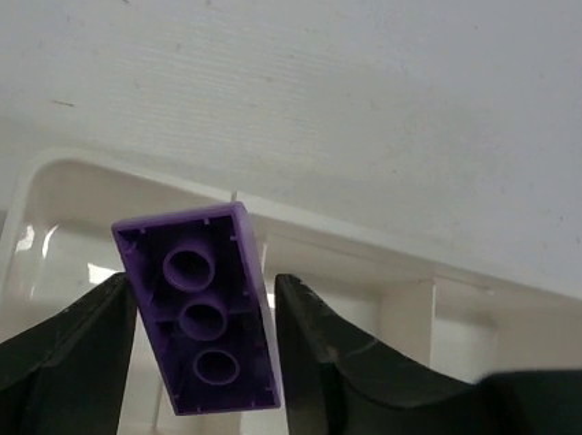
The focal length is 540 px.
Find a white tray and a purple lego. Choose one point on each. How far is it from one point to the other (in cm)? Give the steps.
White tray: pixel (469, 320), depth ~ 29.4 cm
Purple lego: pixel (192, 267), depth ~ 14.3 cm
Difference across the image ~ 14.7 cm
Depth difference = 29.4 - 14.3 = 15.1 cm
Total distance = sqrt(difference across the image**2 + depth difference**2) = sqrt(14.7**2 + 15.1**2) = 21.1 cm
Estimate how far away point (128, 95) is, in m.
0.254
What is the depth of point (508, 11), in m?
0.375
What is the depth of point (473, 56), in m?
0.350
